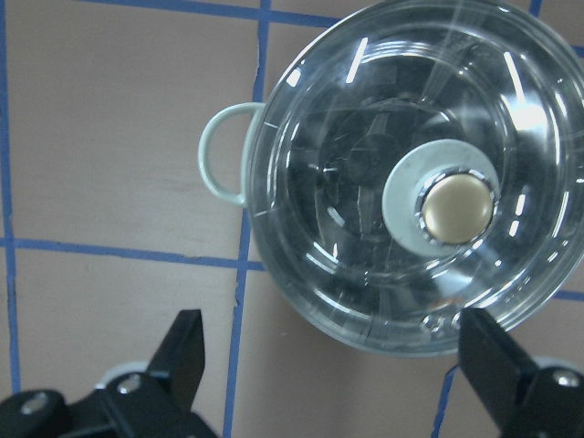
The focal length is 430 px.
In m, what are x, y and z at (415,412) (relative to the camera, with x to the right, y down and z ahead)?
(0.130, 0.219, 0.477)

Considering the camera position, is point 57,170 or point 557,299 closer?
point 57,170

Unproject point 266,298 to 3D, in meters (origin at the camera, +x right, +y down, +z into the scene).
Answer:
(-0.034, 0.085, 0.444)

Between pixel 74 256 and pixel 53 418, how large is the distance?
1.250 ft

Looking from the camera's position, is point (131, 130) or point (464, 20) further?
point (131, 130)

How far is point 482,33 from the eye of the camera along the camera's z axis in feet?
0.899

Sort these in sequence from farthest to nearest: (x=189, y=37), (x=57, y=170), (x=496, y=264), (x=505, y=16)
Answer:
(x=57, y=170)
(x=189, y=37)
(x=496, y=264)
(x=505, y=16)

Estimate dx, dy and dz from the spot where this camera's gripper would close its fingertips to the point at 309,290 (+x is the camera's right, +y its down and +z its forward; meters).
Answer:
(-0.004, 0.014, 0.147)

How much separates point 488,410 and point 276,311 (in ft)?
1.105

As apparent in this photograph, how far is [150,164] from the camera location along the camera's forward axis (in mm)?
410

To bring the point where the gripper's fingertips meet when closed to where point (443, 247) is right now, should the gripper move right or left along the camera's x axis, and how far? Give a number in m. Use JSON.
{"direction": "right", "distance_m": 0.067}

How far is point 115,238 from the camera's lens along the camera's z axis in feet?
1.399

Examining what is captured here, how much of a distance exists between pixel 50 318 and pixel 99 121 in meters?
0.213

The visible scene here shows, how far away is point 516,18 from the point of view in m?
0.258

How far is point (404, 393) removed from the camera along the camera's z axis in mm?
471

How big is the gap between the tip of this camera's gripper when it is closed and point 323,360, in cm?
32.4

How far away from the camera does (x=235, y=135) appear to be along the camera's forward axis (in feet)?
1.327

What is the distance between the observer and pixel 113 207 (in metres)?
0.419

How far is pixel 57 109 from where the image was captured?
39.7 cm

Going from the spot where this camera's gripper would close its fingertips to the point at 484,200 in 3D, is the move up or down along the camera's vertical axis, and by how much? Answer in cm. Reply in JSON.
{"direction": "up", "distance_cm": 4.7}

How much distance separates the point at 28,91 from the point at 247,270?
0.868ft

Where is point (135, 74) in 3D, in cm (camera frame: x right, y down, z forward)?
(-15.0, -13.1, 39.0)

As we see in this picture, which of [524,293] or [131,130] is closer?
[524,293]

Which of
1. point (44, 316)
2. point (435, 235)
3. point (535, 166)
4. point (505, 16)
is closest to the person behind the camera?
point (435, 235)

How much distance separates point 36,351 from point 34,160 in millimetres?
206

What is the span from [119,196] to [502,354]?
38.6 cm

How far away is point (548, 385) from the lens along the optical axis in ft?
0.309
